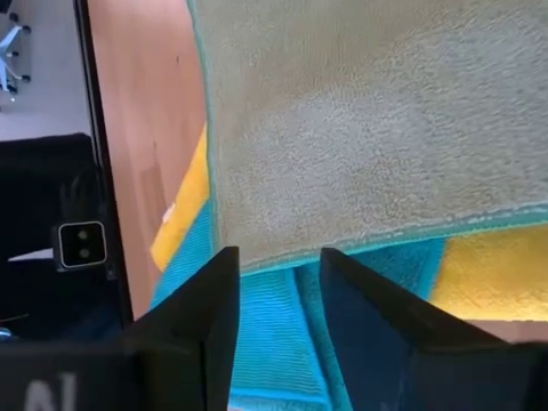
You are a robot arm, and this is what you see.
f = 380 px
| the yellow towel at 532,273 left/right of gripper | right |
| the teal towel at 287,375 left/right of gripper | right |
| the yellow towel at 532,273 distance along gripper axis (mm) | 25 |
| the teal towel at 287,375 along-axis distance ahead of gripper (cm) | 8 |
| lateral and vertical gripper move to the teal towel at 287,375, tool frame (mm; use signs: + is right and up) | (11, -119) |
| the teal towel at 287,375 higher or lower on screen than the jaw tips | lower |
